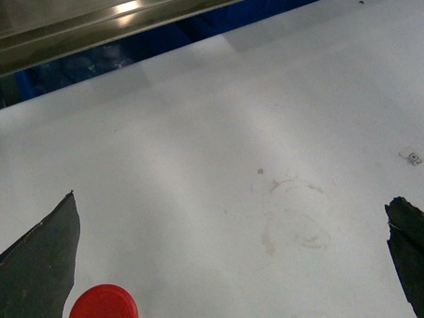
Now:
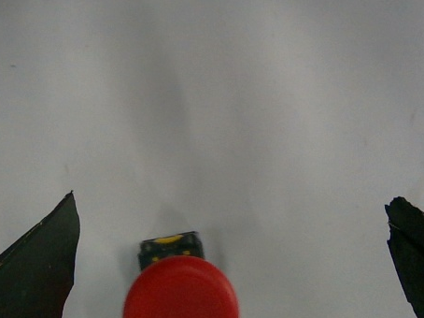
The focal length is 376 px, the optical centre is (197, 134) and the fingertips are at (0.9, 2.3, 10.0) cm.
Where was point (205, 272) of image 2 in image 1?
[119, 291]
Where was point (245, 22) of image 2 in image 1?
[134, 157]
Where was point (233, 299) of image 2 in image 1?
[134, 310]
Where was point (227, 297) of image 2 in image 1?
[131, 308]
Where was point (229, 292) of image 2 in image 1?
[132, 305]
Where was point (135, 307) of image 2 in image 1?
[78, 313]
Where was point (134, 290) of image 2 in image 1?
[76, 303]
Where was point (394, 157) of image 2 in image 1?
[246, 216]
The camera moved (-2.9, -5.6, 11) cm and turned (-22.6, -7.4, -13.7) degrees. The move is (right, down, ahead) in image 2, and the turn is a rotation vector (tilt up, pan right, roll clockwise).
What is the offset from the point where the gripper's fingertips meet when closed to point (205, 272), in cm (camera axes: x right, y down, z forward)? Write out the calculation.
In image 1: (119, 291)
Lens distortion: small
With the camera's turn undone = (119, 291) rotated by (22.6, 7.4, 13.7) degrees = (158, 119)
Disparity in y = 119 - 272 = -153 px
Pixels from centre = 119 - 134 = -15 px
Depth = (focal length * move down - pixels from centre * move ahead) / disparity = (376 * (-5.6) - (-15) * 11) / (-153) = (-2105.6 - (-165)) / (-153) = -1940.6 / (-153) = 12.7 cm
Right of the camera = (x - centre x) * depth / focal length = (205 - 197) * 12.7 / 376 = 0.3 cm
Down from the camera = (y - centre y) * depth / focal length = (272 - 134) * 12.7 / 376 = 4.7 cm
From the fingertips = (right, down, depth) - fingertips = (0.3, 4.7, 12.7) - (0.9, 2.3, 10.0) = (-0.6, 2.4, 2.7) cm
If I closed now, would that point be between the fingertips? no
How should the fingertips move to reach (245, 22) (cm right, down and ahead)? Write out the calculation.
In image 1: (134, 157)
Lens distortion: small
With the camera's turn undone = (134, 157) rotated by (22.6, 7.4, 13.7) degrees = (196, -5)
Disparity in x = 196 - 245 = -49 px
Pixels from centre = 196 - 197 = -1 px
Depth = (focal length * move right - pixels from centre * move ahead) / disparity = (376 * (-2.9) - (-1) * 11) / (-49) = (-1090.4 - (-11)) / (-49) = -1079.4 / (-49) = 22.0 cm
Right of the camera = (x - centre x) * depth / focal length = (245 - 197) * 22.0 / 376 = 2.8 cm
Down from the camera = (y - centre y) * depth / focal length = (22 - 134) * 22.0 / 376 = -6.6 cm
From the fingertips = (right, down, depth) - fingertips = (2.8, -6.6, 22.0) - (0.9, 2.3, 10.0) = (1.9, -8.9, 12.0) cm
If I closed now, would that point be between the fingertips? no
